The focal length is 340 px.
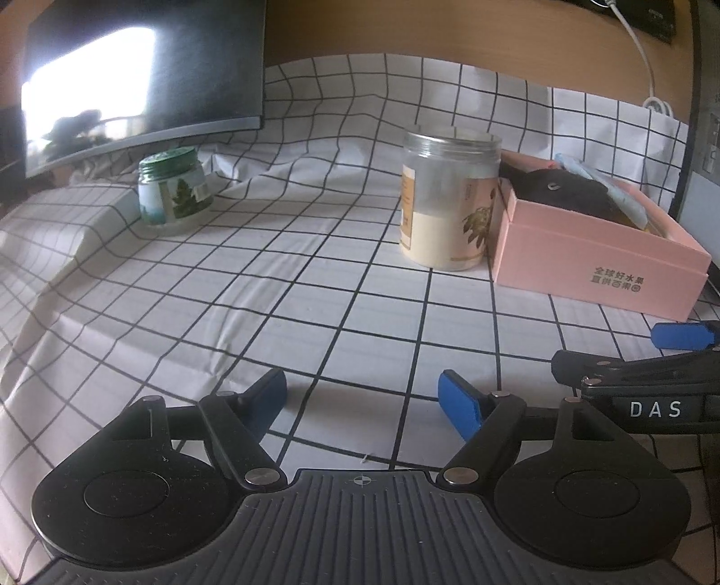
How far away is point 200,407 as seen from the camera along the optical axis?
0.289 ft

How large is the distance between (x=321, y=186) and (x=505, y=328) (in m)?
0.280

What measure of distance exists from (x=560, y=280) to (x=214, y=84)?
40.4 centimetres

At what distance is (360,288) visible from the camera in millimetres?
233

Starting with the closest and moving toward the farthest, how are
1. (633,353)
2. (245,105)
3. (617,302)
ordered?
1. (633,353)
2. (617,302)
3. (245,105)

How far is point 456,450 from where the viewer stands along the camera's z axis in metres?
0.134

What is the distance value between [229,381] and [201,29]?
401 mm

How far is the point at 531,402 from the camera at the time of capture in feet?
0.494

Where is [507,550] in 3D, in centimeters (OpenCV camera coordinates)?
(2.3, 4.0, 3.8)

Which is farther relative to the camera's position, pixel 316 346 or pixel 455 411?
pixel 316 346

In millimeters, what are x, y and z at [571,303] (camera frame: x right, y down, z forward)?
(158, 4, 216)

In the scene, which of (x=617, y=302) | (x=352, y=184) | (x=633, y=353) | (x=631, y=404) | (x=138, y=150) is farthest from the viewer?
(x=138, y=150)

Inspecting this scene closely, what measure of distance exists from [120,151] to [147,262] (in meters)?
0.360

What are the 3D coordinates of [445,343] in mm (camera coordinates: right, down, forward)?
(49, 26, 188)

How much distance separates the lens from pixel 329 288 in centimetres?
23.3

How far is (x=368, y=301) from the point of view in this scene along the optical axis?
219 mm

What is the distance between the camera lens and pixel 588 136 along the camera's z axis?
32.5 centimetres

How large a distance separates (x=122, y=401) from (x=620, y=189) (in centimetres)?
38.8

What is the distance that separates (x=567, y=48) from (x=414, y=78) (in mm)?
218

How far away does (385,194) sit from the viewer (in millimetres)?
384

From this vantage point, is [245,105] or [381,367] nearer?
[381,367]

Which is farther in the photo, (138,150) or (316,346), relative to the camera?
(138,150)

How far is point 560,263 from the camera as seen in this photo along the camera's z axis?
207 millimetres
